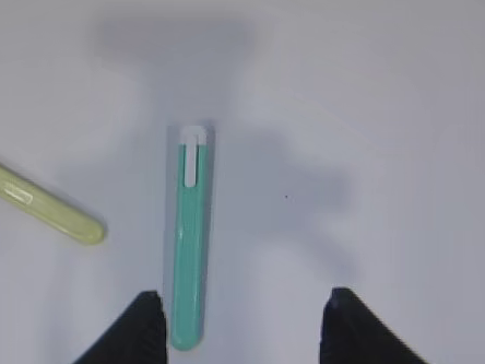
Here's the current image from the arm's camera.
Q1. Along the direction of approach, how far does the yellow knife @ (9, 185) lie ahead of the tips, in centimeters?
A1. 19.0

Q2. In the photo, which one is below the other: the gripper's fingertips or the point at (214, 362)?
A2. the point at (214, 362)

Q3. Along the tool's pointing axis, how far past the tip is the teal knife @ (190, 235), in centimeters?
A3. 16.4

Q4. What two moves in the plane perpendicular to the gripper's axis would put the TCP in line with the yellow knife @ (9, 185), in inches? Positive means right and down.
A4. [-5.1, 2.0]

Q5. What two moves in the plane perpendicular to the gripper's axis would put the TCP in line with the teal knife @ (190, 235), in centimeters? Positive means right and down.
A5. [-2.5, 7.2]

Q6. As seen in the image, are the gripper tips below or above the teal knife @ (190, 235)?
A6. below

